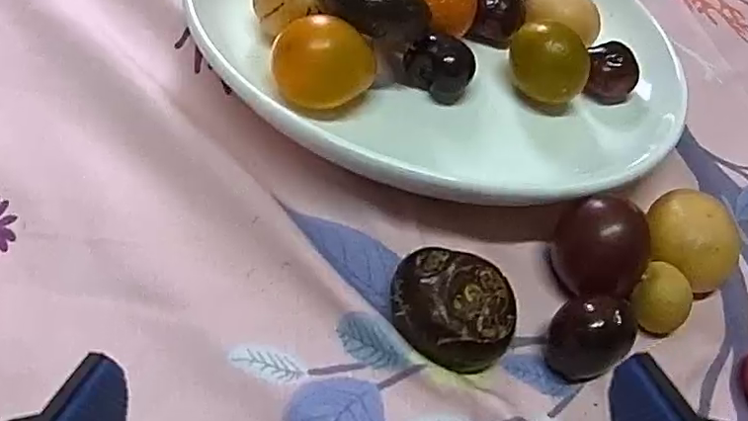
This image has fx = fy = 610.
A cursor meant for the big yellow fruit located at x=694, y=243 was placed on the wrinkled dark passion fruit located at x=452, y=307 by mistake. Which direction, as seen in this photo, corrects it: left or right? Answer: right
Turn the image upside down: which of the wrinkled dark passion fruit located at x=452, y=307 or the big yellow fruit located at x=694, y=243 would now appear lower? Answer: the big yellow fruit
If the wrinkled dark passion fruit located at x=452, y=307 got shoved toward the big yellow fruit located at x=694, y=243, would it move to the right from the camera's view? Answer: yes
